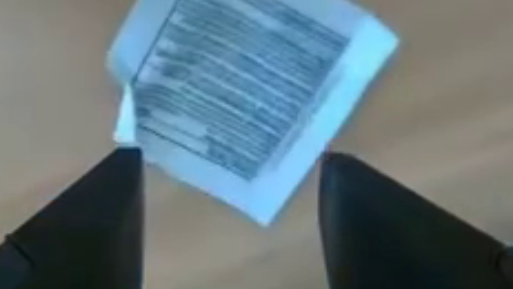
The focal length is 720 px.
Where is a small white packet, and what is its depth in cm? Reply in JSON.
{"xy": [249, 54], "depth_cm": 14.4}
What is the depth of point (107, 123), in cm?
15.1
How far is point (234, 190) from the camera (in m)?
0.156
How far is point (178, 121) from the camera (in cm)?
15.0
